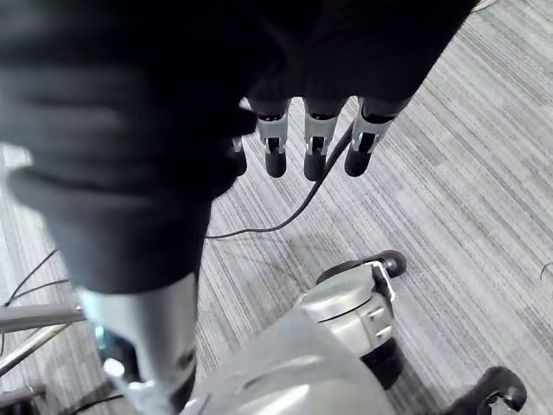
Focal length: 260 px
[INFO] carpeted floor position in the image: (485, 173)
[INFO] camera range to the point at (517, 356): 0.446 m.
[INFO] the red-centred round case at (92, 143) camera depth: Red-centred round case not found.
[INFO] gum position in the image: Not in this picture.
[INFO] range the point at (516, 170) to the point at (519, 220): 0.100 m.
